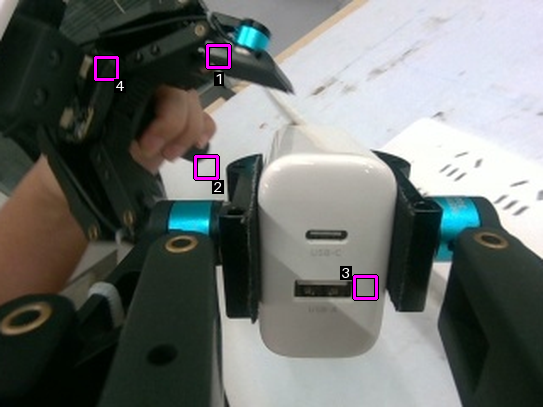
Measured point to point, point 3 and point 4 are 173 mm apart.
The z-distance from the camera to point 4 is 192 mm.
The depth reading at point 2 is 453 mm.
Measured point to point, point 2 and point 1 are 278 mm apart.
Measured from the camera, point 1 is 182 mm away.
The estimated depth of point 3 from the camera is 96 mm.
